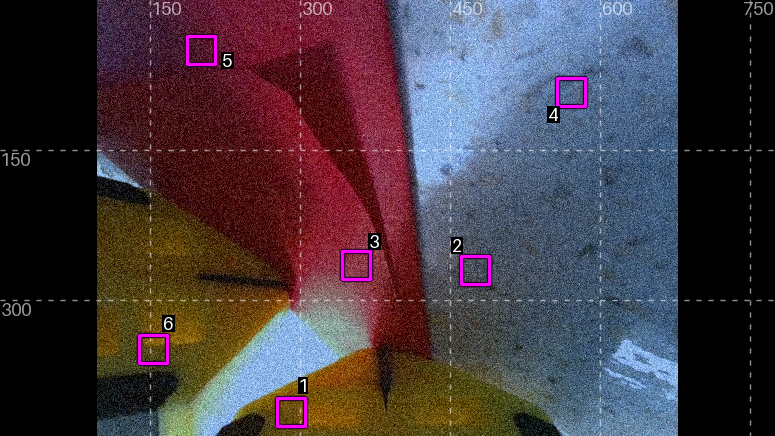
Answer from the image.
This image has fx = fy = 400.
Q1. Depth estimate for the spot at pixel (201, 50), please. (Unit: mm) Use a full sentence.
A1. The distance between the camera and the spot at pixel (201, 50) comes out to 64 millimeters.

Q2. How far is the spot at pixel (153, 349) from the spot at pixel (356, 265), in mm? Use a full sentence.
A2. The distance from the spot at pixel (153, 349) to the spot at pixel (356, 265) is 36 millimeters.

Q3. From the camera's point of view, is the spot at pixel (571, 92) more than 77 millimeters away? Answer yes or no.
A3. No

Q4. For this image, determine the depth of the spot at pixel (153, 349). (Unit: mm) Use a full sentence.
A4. From the lens, the spot at pixel (153, 349) is about 60 millimeters away.

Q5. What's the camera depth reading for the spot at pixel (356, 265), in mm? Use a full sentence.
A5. Relative to the camera, the spot at pixel (356, 265) sits at a depth of 76 millimeters.

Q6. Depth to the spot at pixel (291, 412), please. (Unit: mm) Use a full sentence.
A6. The z-distance from the camera to the spot at pixel (291, 412) is 64 millimeters.

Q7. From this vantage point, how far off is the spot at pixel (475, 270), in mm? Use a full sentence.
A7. The spot at pixel (475, 270) appears at a camera distance of 65 millimeters.

